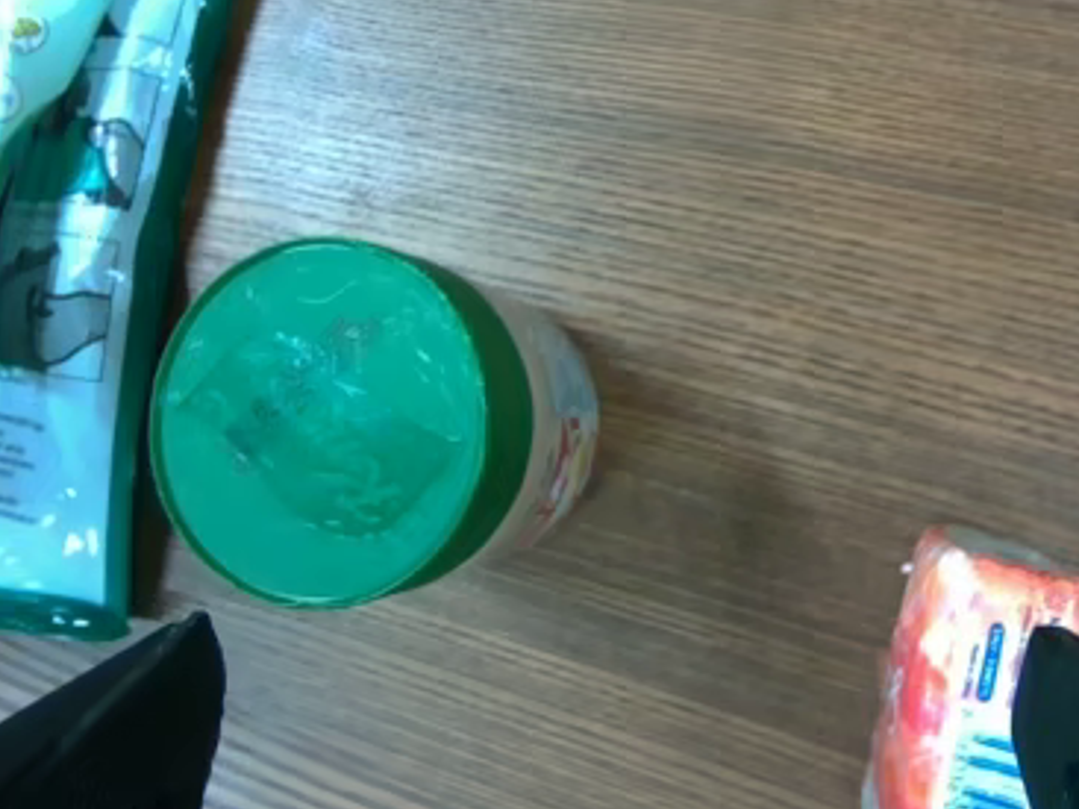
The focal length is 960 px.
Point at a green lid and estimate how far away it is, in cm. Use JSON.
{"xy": [342, 413], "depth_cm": 16.7}
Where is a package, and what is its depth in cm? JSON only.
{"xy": [942, 795], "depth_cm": 16.6}
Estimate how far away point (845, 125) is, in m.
0.237
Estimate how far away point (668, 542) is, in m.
0.235
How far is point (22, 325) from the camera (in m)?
0.262
